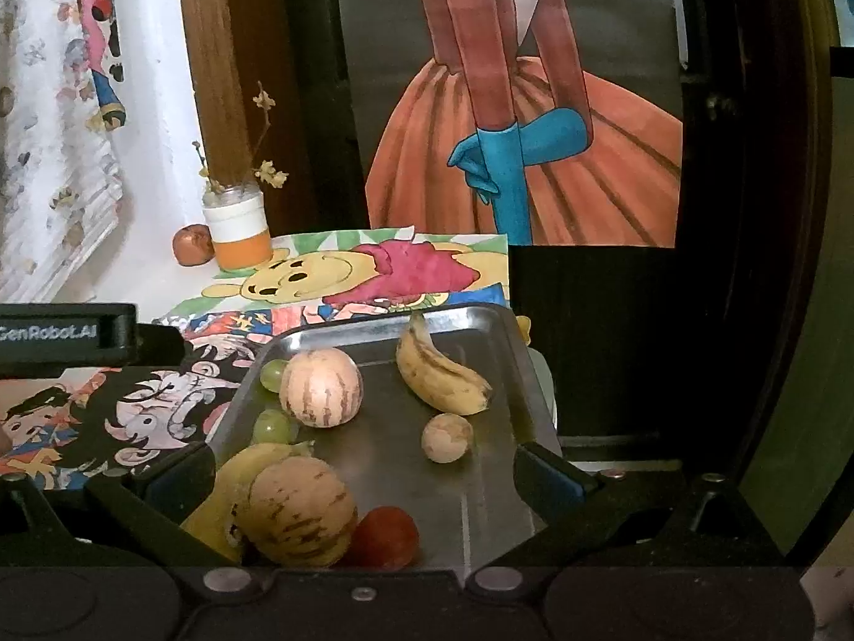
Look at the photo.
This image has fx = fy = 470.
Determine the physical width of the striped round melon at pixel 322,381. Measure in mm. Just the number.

50

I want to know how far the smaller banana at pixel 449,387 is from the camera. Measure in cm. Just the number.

27.0

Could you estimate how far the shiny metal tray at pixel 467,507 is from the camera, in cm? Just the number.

22.2

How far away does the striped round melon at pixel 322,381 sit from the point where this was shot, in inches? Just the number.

10.9

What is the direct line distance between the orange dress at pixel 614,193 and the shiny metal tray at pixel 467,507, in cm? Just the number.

73.0

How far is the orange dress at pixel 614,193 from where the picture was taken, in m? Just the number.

0.724

